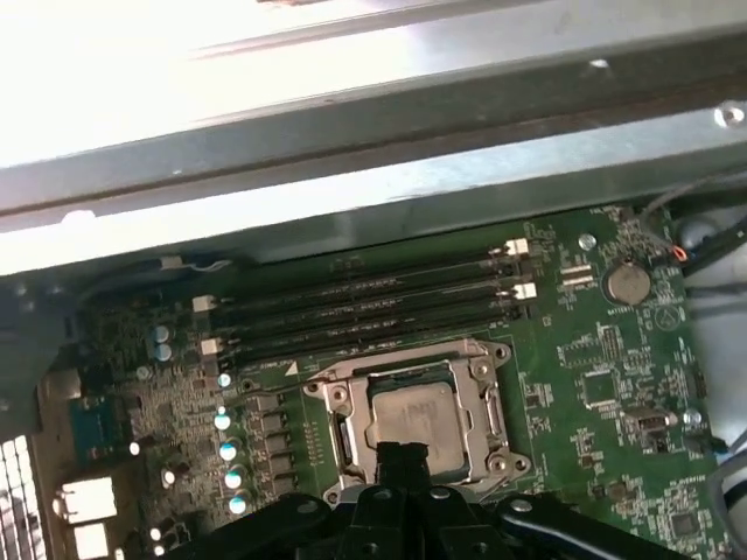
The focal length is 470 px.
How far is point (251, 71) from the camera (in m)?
0.25
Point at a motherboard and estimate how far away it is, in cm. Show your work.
Location: (525, 349)
Opposite edges: (79, 457), (702, 377)
Span in pixels = sqrt((702 - 79)^2 + (457 - 377)^2) = 628 px
True span ≈ 30.0 cm
Depth = focal length * true span / span in pixels = 470 * 30.0 / 628 = 22.5 cm
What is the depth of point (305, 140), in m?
0.08
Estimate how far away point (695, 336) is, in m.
0.24
